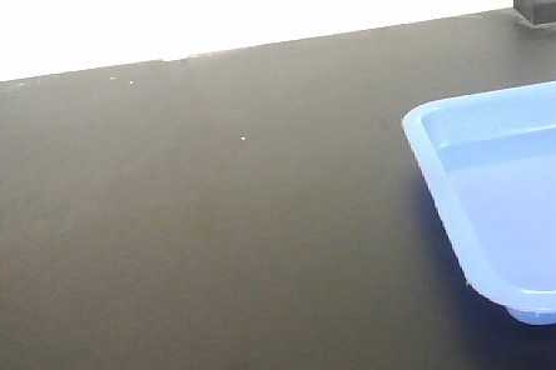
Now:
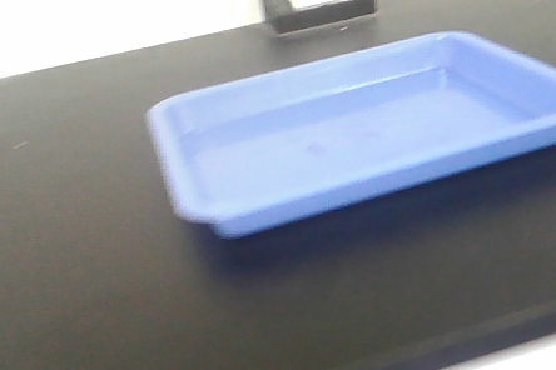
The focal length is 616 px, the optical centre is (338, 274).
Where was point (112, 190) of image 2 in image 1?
[352, 217]
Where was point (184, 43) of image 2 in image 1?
[417, 27]
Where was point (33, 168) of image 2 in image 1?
[258, 170]
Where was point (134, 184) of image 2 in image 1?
[378, 212]
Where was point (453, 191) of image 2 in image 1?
out of view
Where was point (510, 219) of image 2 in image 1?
out of view
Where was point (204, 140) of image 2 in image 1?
[461, 162]
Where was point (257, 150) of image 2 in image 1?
[536, 187]
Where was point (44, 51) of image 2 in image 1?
[266, 26]
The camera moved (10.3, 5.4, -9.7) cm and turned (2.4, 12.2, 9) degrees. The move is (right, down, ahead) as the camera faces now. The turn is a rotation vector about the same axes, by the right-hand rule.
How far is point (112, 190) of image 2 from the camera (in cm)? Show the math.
Same point in image 1: (352, 217)
Lens distortion: small
With the camera's turn undone = (352, 217) rotated by (-2.4, -12.2, -9) degrees = (213, 251)
Disparity in x = 213 − 112 = 101 px
Pixels from centre = 213 − 338 = -125 px
Depth = (focal length × move right − pixels from centre × move ahead) ÷ disparity = (616 × 10.3 − (-125) × (-9.7)) ÷ 101 = (6344.8 − 1212.5) ÷ 101 = 5132.3 ÷ 101 = 50.8 cm
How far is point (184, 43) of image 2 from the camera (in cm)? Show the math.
Same point in image 1: (417, 27)
Lens distortion: small
With the camera's turn undone = (417, 27) rotated by (-2.4, -12.2, -9) degrees = (248, 57)
Disparity in x = 248 − 184 = 64 px
Pixels from centre = 248 − 338 = -90 px
Depth = (focal length × move right − pixels from centre × move ahead) ÷ disparity = (616 × 10.3 − (-90) × (-9.7)) ÷ 64 = (6344.8 − 873) ÷ 64 = 5471.8 ÷ 64 = 85.5 cm
